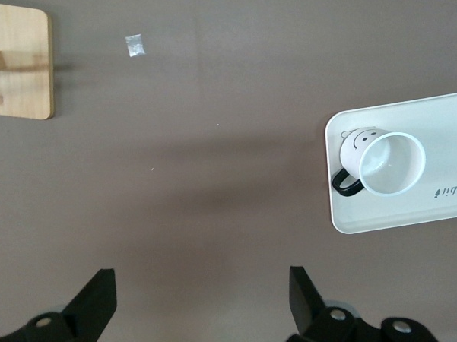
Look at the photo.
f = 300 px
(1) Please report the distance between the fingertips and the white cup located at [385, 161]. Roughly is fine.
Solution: 43 cm
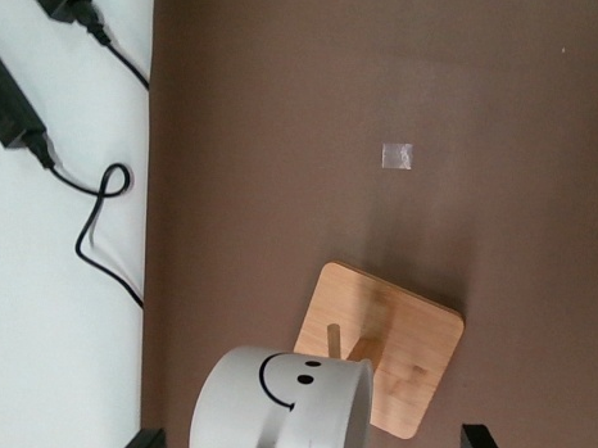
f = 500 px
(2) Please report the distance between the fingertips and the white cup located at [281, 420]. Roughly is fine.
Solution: 8 cm
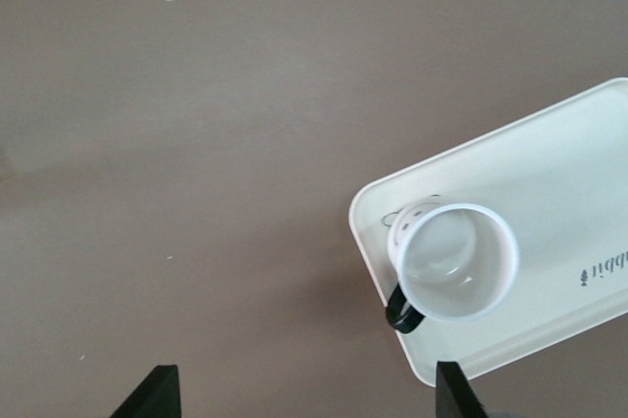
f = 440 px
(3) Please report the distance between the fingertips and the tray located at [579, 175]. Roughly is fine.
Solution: 36 cm
